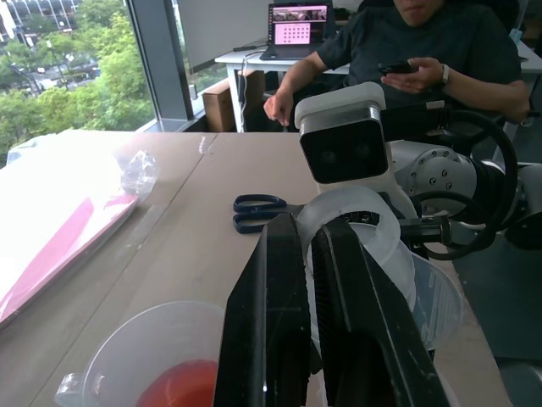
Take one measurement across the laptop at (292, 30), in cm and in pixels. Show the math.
Actual size ≈ 22.5 cm
Opposite edges: (268, 30), (328, 30)
Size in the image = 328 - 268 = 60 px
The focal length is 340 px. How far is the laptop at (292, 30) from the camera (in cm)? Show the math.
Distance from the camera = focal length * actual size / size in the image = 340 * 22.5 / 60 = 127.5 cm
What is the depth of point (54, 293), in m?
0.38
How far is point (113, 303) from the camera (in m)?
0.37
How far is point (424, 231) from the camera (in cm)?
15.6
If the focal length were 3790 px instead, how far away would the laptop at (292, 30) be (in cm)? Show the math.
Distance from the camera = focal length * actual size / size in the image = 3790 * 22.5 / 60 = 1421.2 cm
